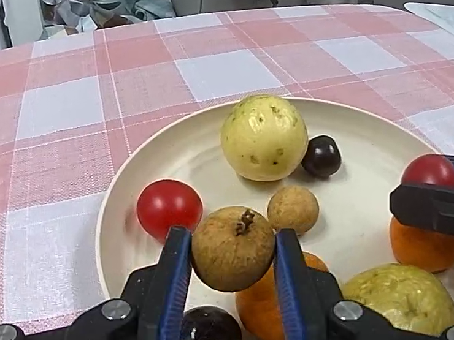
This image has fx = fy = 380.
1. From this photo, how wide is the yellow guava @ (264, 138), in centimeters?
4.7
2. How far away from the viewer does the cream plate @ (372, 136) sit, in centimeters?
23.3
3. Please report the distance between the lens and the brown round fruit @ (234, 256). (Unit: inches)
4.2
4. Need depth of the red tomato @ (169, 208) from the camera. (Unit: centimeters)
17.1
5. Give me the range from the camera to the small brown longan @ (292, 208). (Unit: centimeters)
17.5
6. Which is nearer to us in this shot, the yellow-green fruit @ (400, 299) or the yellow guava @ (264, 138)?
yellow-green fruit
